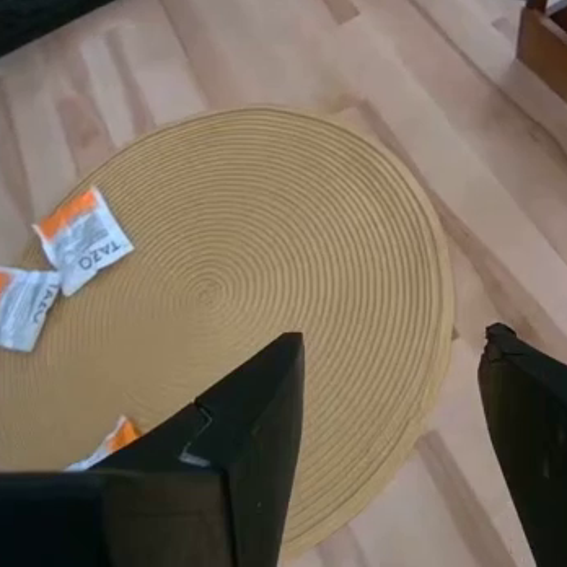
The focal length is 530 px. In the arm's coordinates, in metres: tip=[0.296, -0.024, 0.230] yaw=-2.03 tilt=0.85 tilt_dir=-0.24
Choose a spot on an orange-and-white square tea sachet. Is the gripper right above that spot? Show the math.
Orange-and-white square tea sachet: pixel (87, 243)
Spot straight below the gripper: (461, 475)
Offset right in the image ~ -0.286 m
Offset up in the image ~ 0.181 m
Image right, in the arm's axes = (cos(yaw), sin(yaw)) = (cos(-2.03), sin(-2.03)) = (-0.443, -0.896)
Image up, in the arm's axes = (-sin(yaw), cos(yaw)) = (0.896, -0.443)
Move = offset right * image right + offset up * image up = -0.286 * (-0.443, -0.896) + 0.181 * (0.896, -0.443) = (0.289, 0.176) m
Target = tip + move = (0.296, -0.024) + (0.289, 0.176) = (0.585, 0.152) m
Length of the move = sqrt(0.289**2 + 0.176**2) = 0.338 m
Lined up (within 0.02 m)? 0.338 >= 0.02, so no
